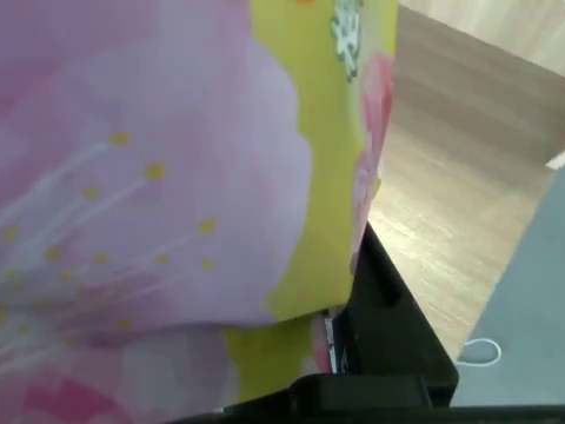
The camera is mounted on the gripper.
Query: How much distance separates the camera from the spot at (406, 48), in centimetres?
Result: 60.8 centimetres
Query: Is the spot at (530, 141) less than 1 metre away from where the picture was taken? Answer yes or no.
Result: yes
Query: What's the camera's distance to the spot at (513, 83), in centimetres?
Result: 58.5 centimetres
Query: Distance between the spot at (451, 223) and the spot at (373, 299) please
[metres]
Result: 0.500 metres
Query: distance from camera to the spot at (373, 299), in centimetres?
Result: 8.4 centimetres
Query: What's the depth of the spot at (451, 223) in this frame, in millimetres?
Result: 537 millimetres
